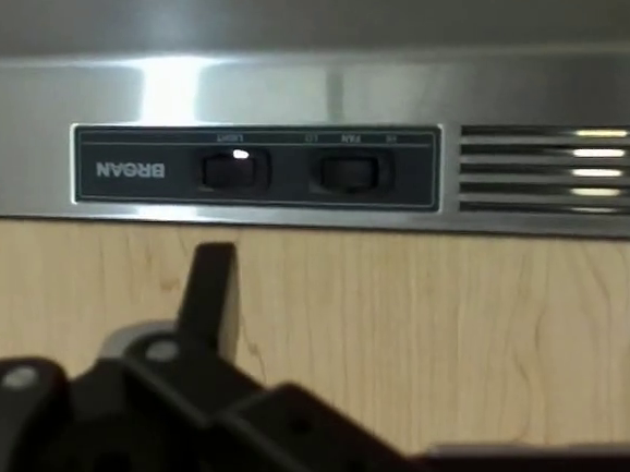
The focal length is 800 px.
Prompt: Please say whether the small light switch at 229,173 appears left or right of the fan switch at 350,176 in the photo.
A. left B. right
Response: A

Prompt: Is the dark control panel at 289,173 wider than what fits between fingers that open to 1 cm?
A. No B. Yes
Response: B

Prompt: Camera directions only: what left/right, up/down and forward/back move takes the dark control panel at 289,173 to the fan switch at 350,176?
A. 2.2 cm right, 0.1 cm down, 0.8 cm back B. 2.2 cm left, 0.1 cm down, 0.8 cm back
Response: A

